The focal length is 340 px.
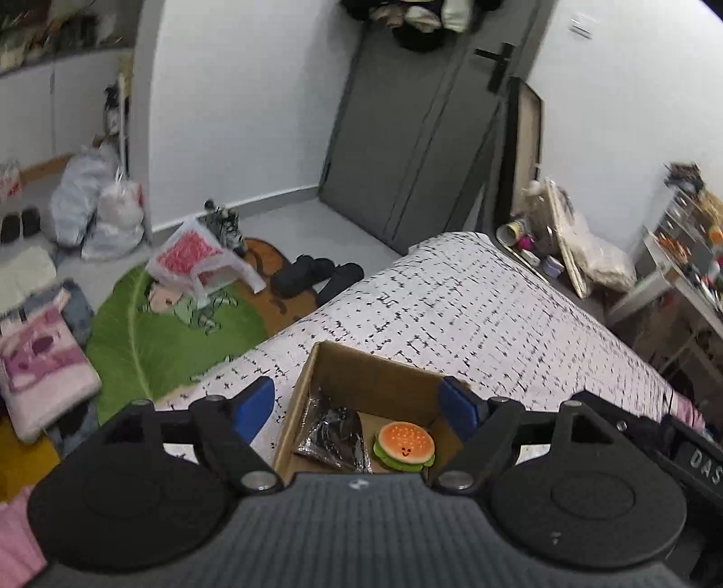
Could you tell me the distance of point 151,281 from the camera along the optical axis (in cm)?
97.8

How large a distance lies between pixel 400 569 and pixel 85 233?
54.76 inches

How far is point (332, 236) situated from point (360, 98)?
0.67 metres

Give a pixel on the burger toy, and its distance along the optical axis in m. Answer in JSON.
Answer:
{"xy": [404, 446], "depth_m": 0.298}

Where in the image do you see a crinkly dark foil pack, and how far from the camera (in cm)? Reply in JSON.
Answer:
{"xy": [332, 434], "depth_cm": 28.0}

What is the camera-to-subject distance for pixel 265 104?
1.12m

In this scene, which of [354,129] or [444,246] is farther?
[354,129]

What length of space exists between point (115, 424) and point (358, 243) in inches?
57.95

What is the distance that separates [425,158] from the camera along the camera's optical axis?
4.189 feet

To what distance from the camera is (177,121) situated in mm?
889

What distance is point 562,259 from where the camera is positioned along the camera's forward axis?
0.80m

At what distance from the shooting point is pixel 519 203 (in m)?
0.88

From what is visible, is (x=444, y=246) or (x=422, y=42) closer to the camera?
(x=444, y=246)

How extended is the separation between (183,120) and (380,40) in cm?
89.3

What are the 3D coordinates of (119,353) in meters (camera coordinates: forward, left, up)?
(0.755, 0.663, -0.144)

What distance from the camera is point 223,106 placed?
3.230 ft

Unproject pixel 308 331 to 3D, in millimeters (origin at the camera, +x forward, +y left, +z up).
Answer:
(422, 63, -38)

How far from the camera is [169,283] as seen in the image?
0.96 meters

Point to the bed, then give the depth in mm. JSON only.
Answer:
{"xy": [474, 308], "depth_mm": 551}

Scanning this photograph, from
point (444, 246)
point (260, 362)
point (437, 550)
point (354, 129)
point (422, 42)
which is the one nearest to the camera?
point (437, 550)
